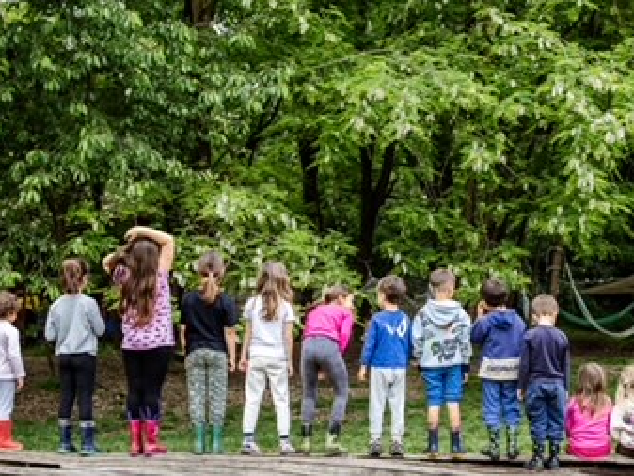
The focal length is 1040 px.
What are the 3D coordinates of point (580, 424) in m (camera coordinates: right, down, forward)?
(2.23, 1.58, 8.60)

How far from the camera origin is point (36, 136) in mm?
13178

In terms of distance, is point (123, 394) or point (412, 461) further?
point (123, 394)

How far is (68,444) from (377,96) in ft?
19.1

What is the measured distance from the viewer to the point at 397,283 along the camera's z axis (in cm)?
884

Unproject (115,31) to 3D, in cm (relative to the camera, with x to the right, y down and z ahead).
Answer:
(-233, -241, 1251)

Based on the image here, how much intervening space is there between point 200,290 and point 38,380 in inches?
412

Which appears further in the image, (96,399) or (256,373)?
(96,399)

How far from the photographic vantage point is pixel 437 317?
8.61m

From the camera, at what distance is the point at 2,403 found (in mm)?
9343

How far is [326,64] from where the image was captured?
14575mm

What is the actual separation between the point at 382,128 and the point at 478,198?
3.09 meters

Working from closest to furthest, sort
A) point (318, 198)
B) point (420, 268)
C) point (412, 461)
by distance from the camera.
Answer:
point (412, 461), point (420, 268), point (318, 198)

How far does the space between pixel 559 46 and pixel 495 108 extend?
5.01 feet

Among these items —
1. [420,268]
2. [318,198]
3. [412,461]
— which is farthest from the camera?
[318,198]

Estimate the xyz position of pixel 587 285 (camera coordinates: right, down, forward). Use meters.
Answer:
(6.45, 1.11, 24.32)

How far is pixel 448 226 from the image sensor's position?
1494 centimetres

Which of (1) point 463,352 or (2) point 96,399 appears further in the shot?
(2) point 96,399

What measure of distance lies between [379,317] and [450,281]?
2.45 ft

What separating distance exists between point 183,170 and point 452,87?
3542 millimetres

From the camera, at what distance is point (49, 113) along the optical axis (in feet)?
42.8

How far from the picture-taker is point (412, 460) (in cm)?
818

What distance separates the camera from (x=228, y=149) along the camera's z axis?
14956 mm
